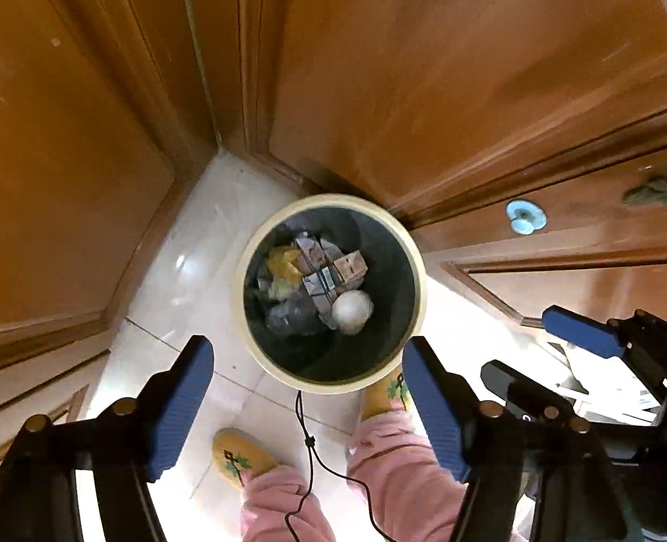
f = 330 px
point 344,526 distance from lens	61.1 cm
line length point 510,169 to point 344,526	78.8 cm
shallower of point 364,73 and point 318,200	point 364,73
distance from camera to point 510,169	21.9 cm
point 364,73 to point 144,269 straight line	47.1 cm
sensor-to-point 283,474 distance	52.5 cm
